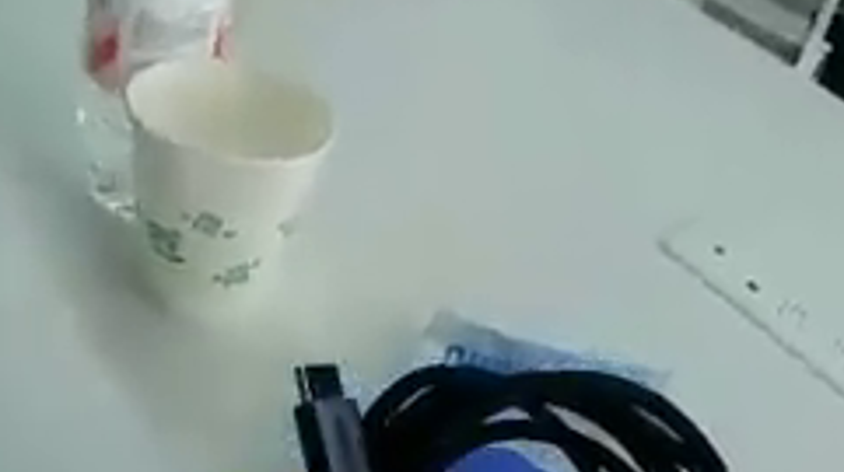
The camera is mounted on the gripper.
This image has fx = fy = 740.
The width of the paper cup is 0.063 meters.
From one end to the other, the paper cup is roughly 0.091 meters.
